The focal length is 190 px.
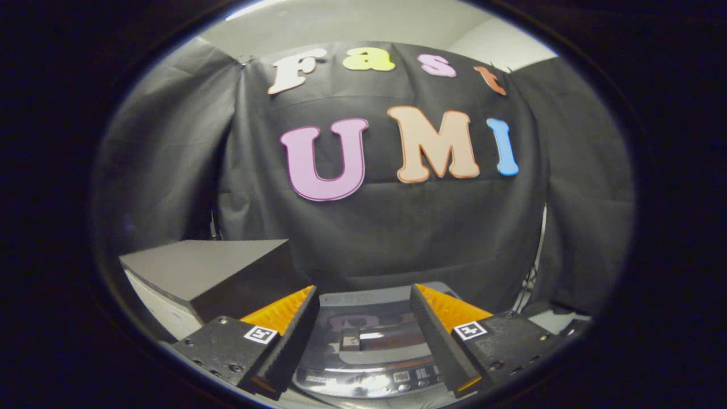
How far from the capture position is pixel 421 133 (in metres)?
0.55

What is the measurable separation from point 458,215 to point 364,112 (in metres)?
0.51

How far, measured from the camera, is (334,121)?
1.784ft

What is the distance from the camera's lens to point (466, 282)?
591 millimetres

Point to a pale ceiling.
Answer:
(352, 25)

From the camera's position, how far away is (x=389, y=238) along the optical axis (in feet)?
1.88

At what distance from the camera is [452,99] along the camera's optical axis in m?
0.55

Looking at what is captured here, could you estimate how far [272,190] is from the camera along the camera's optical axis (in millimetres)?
557

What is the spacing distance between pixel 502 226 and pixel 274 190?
2.787 ft

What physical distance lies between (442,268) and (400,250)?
0.18m

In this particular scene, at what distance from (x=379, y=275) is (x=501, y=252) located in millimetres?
496

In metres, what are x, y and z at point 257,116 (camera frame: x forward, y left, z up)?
(0.533, 0.428, 0.424)

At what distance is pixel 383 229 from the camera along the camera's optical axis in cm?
57.1

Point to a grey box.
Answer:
[205,267]

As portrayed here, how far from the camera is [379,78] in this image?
0.54m

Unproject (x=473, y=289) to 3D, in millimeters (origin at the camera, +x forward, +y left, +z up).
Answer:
(592, -419, -355)
